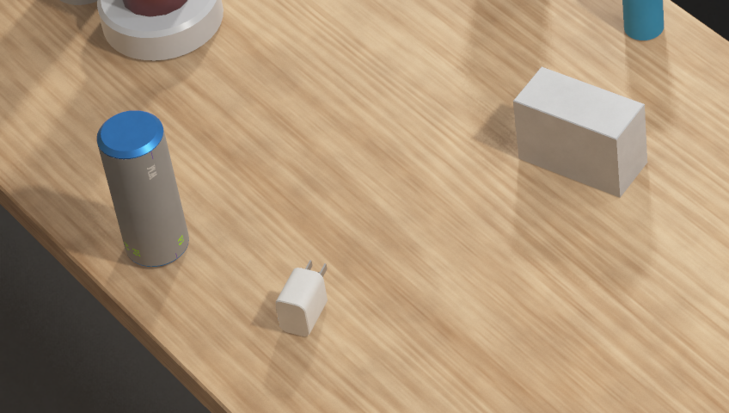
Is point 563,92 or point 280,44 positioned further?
point 280,44

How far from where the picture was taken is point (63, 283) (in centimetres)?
300.6

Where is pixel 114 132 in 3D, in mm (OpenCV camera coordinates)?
(-195, -58, 2089)

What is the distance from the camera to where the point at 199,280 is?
2153 mm

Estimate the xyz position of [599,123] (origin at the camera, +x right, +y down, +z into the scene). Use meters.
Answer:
(0.187, -0.066, 2.128)

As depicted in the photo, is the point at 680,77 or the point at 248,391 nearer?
the point at 248,391

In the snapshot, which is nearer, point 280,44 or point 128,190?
point 128,190

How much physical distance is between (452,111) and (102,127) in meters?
0.323

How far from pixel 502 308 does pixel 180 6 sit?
43.7 cm

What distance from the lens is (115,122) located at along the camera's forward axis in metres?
2.096

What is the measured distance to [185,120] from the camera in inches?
89.87

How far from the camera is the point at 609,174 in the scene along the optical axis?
2150mm

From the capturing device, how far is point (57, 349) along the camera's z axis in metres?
2.939

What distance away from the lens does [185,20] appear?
7.606ft

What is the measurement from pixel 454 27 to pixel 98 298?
0.401 meters

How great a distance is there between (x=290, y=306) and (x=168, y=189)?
0.140m

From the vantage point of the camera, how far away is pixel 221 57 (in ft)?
7.652
